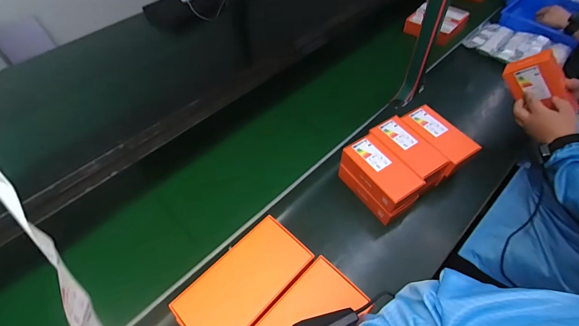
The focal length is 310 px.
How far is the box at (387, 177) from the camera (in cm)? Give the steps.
Edges: (349, 144), (406, 198)
True span: about 19.8 cm
Span in pixels = sqrt((406 - 349)^2 + (198 - 144)^2) = 79 px
Depth = focal length * true span / span in pixels = 310 * 19.8 / 79 = 77.7 cm
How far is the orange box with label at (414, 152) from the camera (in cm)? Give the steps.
Edges: (382, 122), (441, 180)
True span: about 22.0 cm
Span in pixels = sqrt((441 - 382)^2 + (180 - 122)^2) = 83 px
Depth = focal length * true span / span in pixels = 310 * 22.0 / 83 = 82.2 cm
